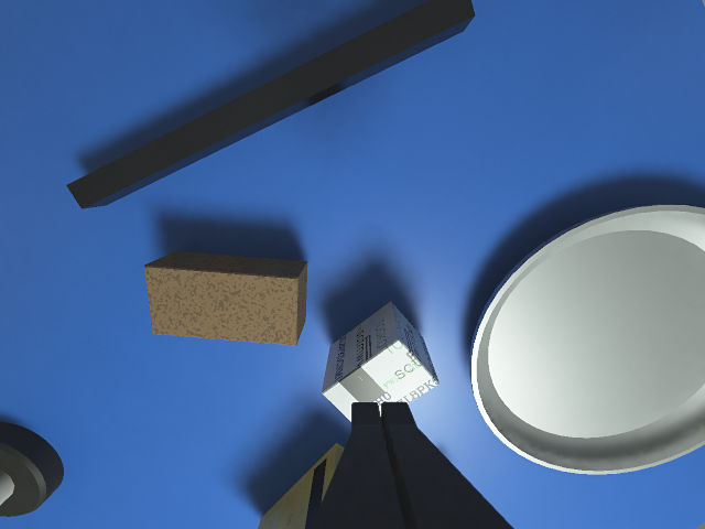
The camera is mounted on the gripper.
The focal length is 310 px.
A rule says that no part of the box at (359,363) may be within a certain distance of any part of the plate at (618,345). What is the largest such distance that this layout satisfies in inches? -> 1.2
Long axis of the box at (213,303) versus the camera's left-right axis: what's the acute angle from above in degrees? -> 4
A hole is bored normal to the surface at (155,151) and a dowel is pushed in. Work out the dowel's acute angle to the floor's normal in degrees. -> 0
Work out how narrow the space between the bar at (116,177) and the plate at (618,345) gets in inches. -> 5.2
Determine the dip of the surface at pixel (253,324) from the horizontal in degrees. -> 0
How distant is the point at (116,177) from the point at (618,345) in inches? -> 14.3
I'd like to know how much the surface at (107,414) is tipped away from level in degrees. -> 0
